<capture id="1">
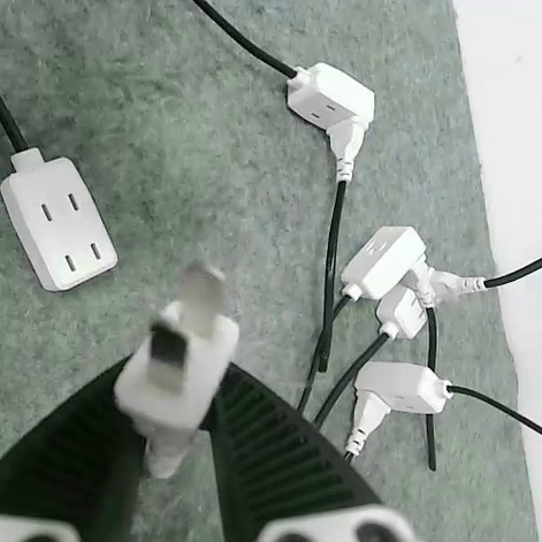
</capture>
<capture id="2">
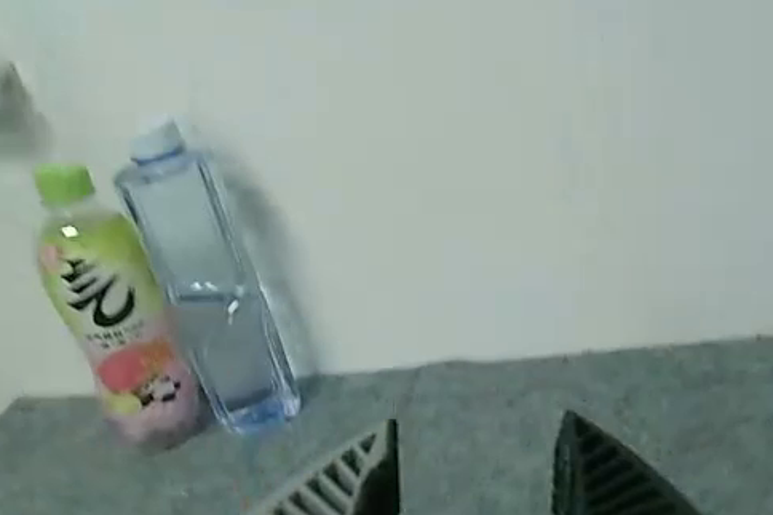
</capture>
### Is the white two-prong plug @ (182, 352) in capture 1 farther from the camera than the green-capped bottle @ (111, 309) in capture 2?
No

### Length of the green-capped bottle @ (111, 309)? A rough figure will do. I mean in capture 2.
About 21 cm

